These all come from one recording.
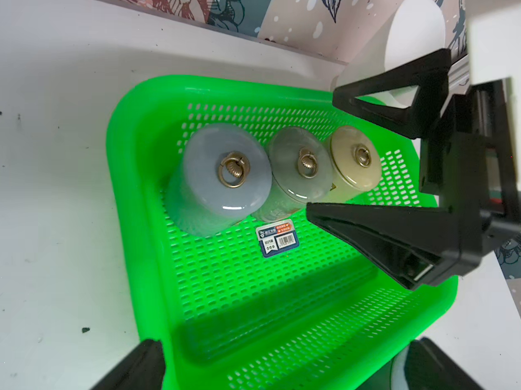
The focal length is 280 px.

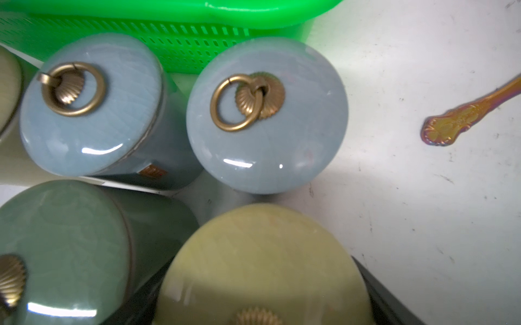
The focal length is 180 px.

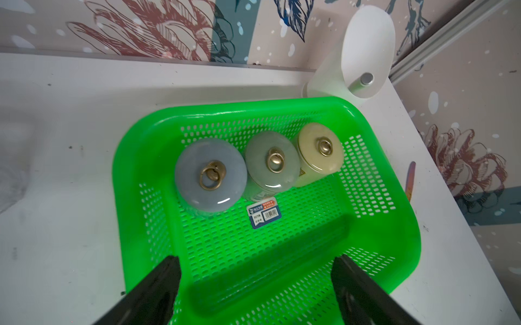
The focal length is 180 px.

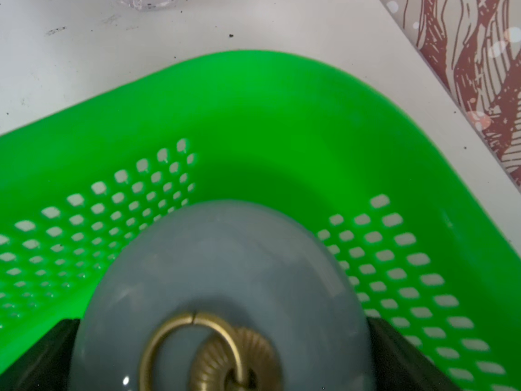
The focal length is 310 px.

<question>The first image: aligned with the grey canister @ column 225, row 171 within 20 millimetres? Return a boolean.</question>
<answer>False</answer>
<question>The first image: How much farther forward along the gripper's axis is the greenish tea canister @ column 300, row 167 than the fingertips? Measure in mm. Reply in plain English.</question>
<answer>Depth-wise, along the approach, the greenish tea canister @ column 300, row 167 lies in front of the fingers by 186 millimetres.</answer>
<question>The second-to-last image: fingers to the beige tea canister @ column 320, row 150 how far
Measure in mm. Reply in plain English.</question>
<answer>Measured from the fingertips, the beige tea canister @ column 320, row 150 is 196 millimetres away.</answer>
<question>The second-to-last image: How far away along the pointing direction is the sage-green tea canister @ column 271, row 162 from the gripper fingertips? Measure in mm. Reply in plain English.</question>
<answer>Counting only the direction the gripper points, the sage-green tea canister @ column 271, row 162 is ahead of the jaw tips by 136 millimetres.</answer>
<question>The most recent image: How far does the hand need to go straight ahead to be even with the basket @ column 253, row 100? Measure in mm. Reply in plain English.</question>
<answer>The remaining forward travel before the fingers are even with the basket @ column 253, row 100 is 34 millimetres.</answer>
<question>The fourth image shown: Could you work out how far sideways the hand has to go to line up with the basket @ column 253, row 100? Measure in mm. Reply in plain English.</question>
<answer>The horizontal offset in the image from the tool tip to the basket @ column 253, row 100 is 11 millimetres to the right.</answer>
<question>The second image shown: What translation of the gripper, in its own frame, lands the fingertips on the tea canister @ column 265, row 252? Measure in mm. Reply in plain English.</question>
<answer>Getting the fingertips onto the tea canister @ column 265, row 252 requires moving 1 millimetre to the right, 32 millimetres up and 19 millimetres back.</answer>
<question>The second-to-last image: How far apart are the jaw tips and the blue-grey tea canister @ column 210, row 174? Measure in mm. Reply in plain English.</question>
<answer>The distance separating the blue-grey tea canister @ column 210, row 174 from the fingertips is 112 millimetres.</answer>
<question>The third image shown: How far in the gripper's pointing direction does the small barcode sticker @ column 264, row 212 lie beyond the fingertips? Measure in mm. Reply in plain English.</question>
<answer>The forward offset of the small barcode sticker @ column 264, row 212 from the gripper's fingertips along the gripper's axis is 168 millimetres.</answer>
